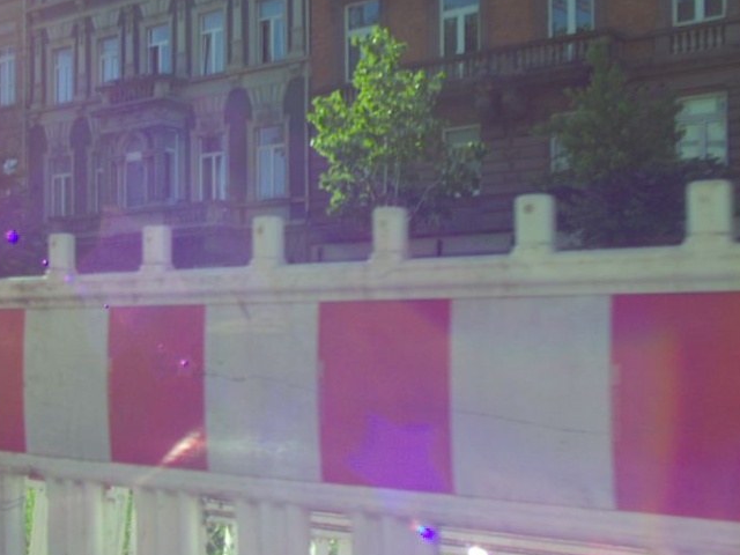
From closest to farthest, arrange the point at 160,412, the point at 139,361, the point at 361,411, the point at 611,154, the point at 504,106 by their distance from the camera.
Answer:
the point at 361,411
the point at 160,412
the point at 611,154
the point at 504,106
the point at 139,361

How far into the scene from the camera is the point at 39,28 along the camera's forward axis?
195cm

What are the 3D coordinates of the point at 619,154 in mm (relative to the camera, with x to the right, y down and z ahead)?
(4561, -2272, 23691)

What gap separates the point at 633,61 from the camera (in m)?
29.4

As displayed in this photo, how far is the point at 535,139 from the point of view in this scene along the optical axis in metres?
30.5

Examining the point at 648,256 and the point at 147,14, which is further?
the point at 648,256

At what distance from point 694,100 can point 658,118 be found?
843 mm

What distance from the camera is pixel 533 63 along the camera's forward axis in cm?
2957

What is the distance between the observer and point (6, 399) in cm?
1999

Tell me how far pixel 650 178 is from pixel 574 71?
10.00ft

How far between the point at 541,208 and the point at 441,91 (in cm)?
972

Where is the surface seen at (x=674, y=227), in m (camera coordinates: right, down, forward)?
(5.77, -0.94, 24.59)

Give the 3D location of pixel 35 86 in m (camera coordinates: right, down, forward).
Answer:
(-11.86, -6.67, 39.83)

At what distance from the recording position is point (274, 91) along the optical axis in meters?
34.6

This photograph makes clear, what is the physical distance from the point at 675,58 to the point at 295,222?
1090cm

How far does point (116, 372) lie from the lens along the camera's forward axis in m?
29.6

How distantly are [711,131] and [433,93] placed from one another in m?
14.9

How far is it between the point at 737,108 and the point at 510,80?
498 centimetres

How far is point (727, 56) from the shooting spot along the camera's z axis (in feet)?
92.2

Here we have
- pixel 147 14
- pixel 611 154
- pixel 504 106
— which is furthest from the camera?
pixel 504 106

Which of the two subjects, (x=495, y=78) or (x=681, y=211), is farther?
(x=495, y=78)

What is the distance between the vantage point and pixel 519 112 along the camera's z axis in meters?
30.1

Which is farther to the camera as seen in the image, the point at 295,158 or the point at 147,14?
the point at 295,158
